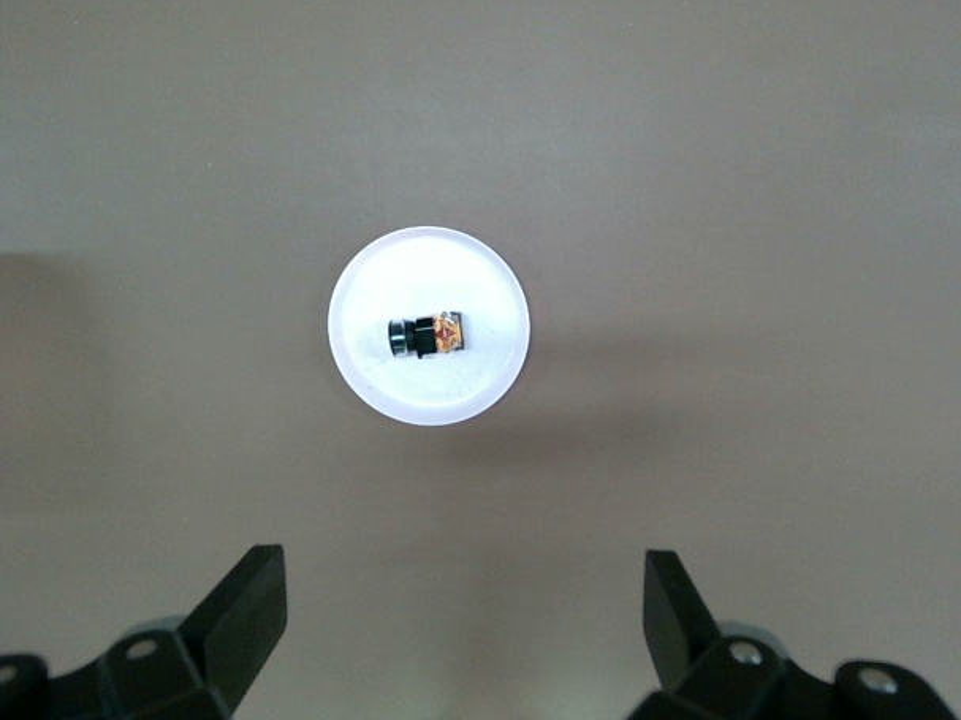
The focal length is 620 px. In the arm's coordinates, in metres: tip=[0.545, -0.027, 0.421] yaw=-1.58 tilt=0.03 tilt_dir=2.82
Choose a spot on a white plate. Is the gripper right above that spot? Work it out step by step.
White plate: at (414, 272)
Where the gripper would land: (499, 340)
Gap right in the image ≈ -0.079 m
Gap up in the image ≈ 0.063 m
Image right, in the arm's axes = (cos(yaw), sin(yaw)) = (cos(-1.58), sin(-1.58)) = (-0.009, -1.000)
Image up, in the arm's axes = (-sin(yaw), cos(yaw)) = (1.000, -0.009)
Move = gap right × image right + gap up × image up = -0.079 × (-0.009, -1.000) + 0.063 × (1.000, -0.009) = (0.064, 0.078) m
Goal = tip + move = (0.545, -0.027) + (0.064, 0.078) = (0.609, 0.051) m
Distance to move = √(0.064² + 0.078²) = 0.101 m
Lined up (within 0.02 m)? 0.101 ≥ 0.02, so no
